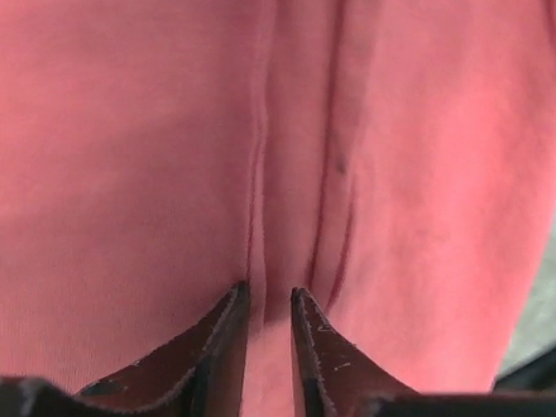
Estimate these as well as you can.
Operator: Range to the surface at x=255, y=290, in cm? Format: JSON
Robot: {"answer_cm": 15.0}
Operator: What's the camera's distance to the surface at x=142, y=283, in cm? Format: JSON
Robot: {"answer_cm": 13.2}
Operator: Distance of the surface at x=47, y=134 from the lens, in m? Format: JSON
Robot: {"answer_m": 0.109}
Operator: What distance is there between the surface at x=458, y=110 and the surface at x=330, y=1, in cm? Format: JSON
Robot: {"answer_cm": 6.0}
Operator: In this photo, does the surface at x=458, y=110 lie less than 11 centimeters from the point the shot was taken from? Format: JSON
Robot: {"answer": false}
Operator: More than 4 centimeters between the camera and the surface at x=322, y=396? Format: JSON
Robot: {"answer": true}
